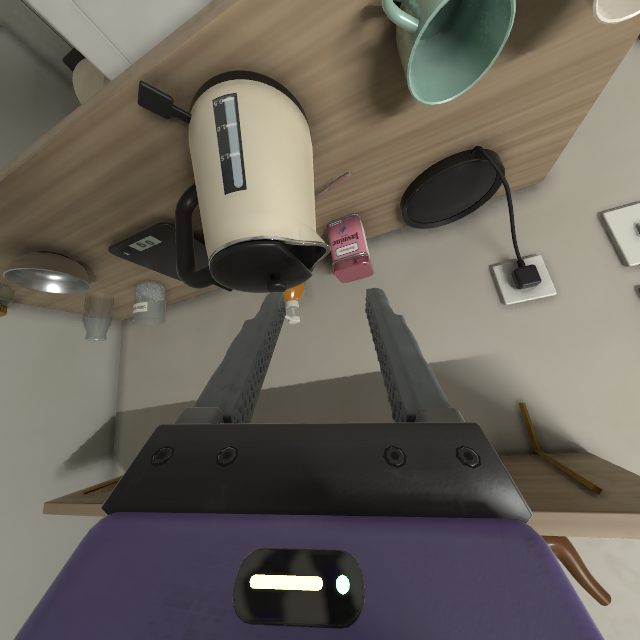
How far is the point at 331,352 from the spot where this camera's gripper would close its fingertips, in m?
0.449

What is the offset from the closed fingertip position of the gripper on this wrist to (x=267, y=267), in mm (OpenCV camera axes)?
(-59, -43, 95)

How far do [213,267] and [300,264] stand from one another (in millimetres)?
91

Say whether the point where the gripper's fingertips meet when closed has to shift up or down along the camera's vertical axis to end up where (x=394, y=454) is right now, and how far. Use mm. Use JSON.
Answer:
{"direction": "down", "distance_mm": 41}

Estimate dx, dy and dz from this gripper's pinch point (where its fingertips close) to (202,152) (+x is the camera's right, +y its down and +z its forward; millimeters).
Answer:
(-127, -164, 94)

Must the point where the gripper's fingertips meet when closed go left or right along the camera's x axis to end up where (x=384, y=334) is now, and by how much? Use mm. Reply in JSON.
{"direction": "right", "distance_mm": 26}

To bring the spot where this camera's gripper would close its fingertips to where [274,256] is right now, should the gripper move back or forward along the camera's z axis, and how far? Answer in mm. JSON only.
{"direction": "forward", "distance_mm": 80}

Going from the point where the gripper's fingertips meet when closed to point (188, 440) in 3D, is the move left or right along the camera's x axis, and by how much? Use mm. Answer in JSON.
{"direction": "left", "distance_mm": 35}

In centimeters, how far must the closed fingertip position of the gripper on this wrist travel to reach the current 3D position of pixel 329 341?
45.2

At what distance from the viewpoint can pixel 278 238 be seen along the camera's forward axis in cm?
23.8

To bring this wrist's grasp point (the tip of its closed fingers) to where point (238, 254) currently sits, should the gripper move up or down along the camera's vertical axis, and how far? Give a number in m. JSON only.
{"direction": "up", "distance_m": 0.050}

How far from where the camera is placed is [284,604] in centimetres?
3.5

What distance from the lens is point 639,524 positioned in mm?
247

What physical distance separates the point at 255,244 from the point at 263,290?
0.318 ft

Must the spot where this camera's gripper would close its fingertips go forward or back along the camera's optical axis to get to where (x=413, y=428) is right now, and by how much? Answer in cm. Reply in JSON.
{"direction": "back", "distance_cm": 10.9}

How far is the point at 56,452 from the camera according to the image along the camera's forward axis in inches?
26.97

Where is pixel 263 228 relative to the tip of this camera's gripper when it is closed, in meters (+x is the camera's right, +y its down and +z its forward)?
(-0.057, -0.074, 0.068)

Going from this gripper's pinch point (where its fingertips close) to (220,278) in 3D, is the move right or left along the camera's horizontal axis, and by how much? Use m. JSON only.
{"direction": "left", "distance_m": 0.115}

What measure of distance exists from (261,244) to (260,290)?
0.097m

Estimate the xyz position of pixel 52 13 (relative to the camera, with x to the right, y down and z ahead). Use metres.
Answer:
(-0.258, -0.296, 0.240)
